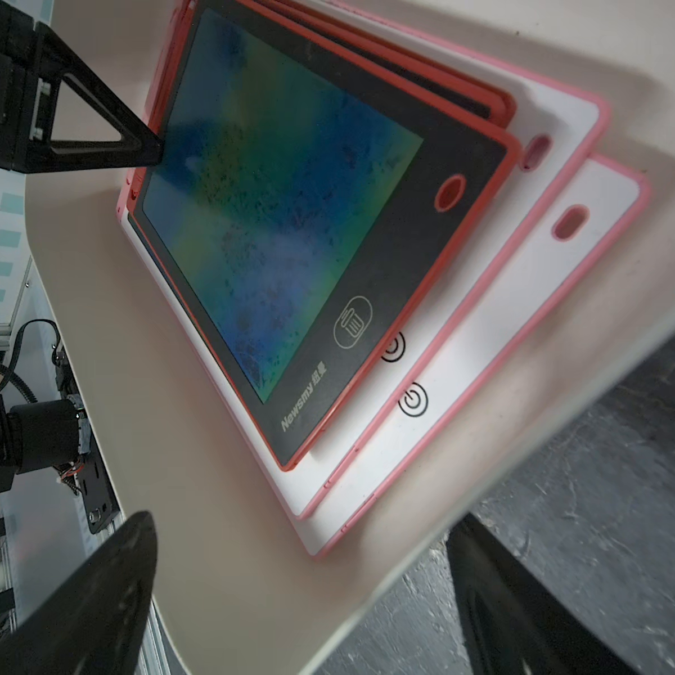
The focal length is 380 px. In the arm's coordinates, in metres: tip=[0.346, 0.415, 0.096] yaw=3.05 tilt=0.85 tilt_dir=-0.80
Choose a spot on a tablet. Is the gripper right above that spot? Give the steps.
Tablet: at (313, 198)
Going straight down, the gripper lands at: (402, 486)
Gap right in the picture ~ -0.038 m
Gap up in the picture ~ 0.105 m
Picture right, in the arm's axes = (cos(yaw), sin(yaw)) = (cos(3.05), sin(3.05)) = (-0.996, 0.091)
Picture up, in the arm's axes = (-sin(yaw), cos(yaw)) = (-0.091, -0.996)
Move = gap right * picture right + gap up * picture up = -0.038 * (-0.996, 0.091) + 0.105 * (-0.091, -0.996) = (0.028, -0.108) m
New position = tip + move = (0.346, 0.415) + (0.028, -0.108) = (0.374, 0.307) m
Distance to move = sqrt(0.028**2 + (-0.108)**2) = 0.112 m
Lined up (within 0.02 m)? 0.112 >= 0.02, so no
